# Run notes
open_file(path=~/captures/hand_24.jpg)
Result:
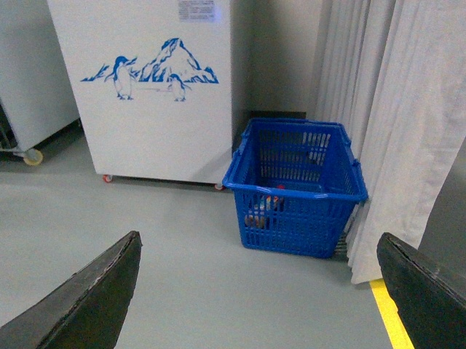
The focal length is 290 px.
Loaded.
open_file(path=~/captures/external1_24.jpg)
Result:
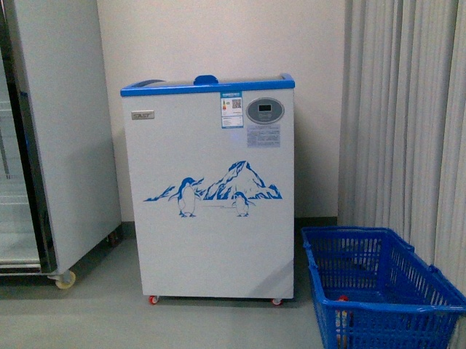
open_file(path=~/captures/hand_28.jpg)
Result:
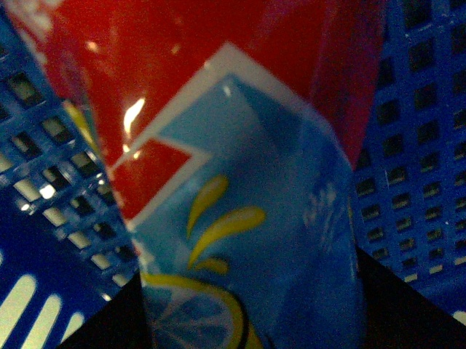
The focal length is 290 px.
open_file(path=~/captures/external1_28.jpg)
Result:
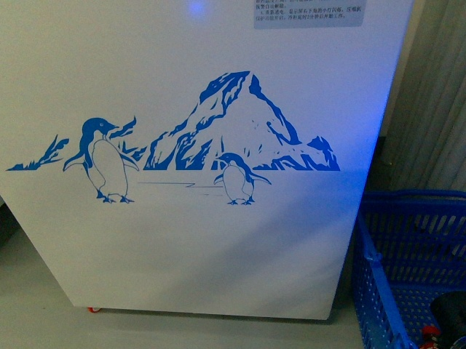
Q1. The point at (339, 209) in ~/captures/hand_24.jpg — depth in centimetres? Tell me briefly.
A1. 70.3 centimetres, roughly.

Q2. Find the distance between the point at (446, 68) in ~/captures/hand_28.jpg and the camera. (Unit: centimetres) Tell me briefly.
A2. About 10.2 centimetres.

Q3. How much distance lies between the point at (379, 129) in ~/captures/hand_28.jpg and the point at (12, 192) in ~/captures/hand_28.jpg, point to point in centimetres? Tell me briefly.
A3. Just about 14.6 centimetres.

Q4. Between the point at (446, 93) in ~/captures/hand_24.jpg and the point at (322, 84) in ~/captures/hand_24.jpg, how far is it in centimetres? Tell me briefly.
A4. Looks like 72.1 centimetres.

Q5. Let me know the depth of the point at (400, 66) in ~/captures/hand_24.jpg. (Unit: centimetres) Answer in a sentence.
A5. The camera is 53.9 centimetres from the point at (400, 66) in ~/captures/hand_24.jpg.

